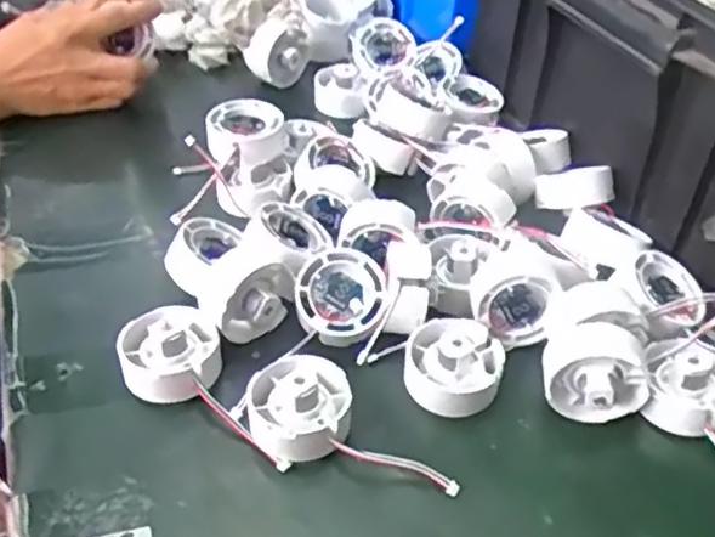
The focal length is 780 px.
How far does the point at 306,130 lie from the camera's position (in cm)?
60.5

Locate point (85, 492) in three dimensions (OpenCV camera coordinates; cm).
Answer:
(-13.5, 11.1, 38.5)

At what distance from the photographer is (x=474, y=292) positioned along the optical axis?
1.559ft

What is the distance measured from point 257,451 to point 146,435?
6.2 cm

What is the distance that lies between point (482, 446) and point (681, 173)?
231mm

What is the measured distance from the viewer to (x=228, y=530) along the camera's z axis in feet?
1.228

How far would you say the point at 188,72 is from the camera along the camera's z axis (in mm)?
718

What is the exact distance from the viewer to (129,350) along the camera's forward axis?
44.1 cm

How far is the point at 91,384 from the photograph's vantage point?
17.39 inches

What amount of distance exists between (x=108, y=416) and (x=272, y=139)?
0.234 m

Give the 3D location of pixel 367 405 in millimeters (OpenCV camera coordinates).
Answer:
(6, 77, 440)

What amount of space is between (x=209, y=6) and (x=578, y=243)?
0.502 m

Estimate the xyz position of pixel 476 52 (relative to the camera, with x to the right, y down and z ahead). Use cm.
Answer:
(10.3, -18.7, 67.2)

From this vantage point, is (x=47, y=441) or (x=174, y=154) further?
(x=174, y=154)

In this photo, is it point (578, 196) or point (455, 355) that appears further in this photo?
point (578, 196)

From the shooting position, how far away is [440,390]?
1.412ft

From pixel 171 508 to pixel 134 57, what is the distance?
0.430 meters

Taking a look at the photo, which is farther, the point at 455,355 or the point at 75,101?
the point at 75,101

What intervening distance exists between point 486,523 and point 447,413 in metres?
0.066

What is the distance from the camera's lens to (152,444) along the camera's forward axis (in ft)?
1.345

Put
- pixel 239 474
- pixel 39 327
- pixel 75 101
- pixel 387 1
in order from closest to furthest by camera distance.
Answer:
pixel 239 474
pixel 39 327
pixel 75 101
pixel 387 1

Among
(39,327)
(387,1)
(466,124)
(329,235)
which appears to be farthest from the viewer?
(387,1)

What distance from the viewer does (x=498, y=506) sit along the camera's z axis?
394mm
